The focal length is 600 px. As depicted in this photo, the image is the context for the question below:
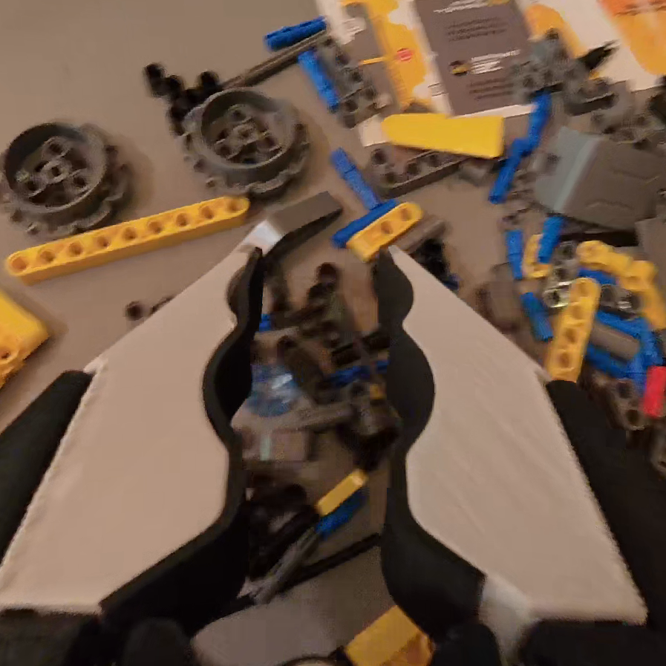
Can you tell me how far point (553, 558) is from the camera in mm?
69

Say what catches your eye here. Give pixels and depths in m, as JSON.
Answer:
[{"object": "short yellow beam", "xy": [380, 226], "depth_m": 0.187}, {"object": "long yellow beam", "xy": [134, 241], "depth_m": 0.176}]

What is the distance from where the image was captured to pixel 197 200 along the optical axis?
190mm

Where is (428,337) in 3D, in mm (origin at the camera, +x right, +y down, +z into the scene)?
(17, 1, 104)

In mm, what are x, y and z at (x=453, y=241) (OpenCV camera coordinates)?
(39, -30, 194)

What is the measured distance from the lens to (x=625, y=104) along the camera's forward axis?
0.205 metres

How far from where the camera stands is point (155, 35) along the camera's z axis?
206mm

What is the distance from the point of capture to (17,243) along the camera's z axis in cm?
18.2

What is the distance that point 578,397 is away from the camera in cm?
9.2

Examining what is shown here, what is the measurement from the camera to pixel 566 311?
0.596 ft

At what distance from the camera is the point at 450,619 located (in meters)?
0.072
